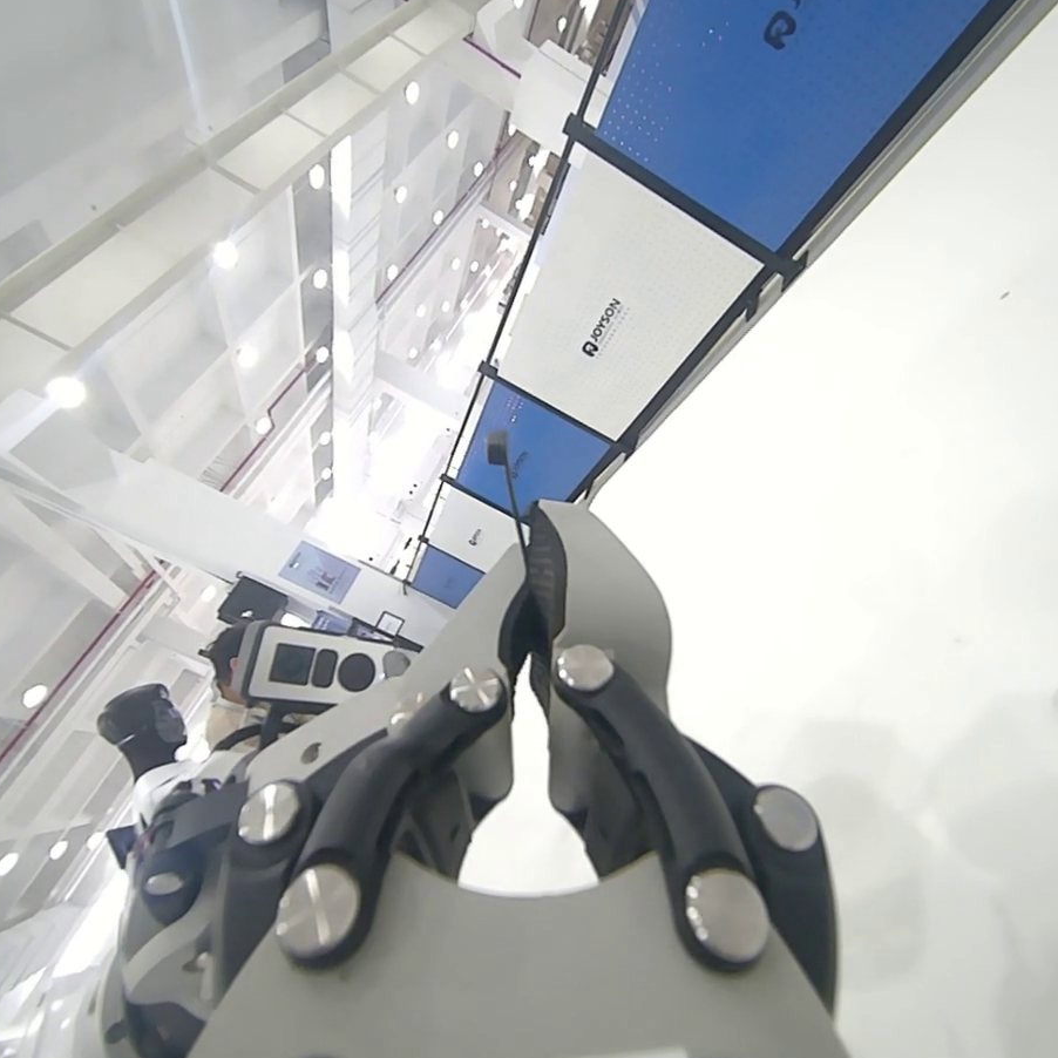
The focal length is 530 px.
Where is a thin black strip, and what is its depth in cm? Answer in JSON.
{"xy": [577, 133], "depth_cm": 209.5}
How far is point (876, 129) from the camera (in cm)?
185.5
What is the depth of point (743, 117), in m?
1.92
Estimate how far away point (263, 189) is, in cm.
603.3
